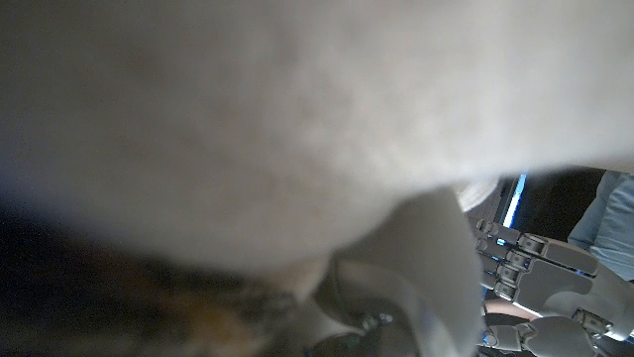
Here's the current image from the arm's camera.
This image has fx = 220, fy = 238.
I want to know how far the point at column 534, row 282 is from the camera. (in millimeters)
298 mm

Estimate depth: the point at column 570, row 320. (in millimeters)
273 mm

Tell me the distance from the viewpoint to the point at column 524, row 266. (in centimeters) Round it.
31 cm

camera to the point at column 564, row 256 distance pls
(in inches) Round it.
11 in

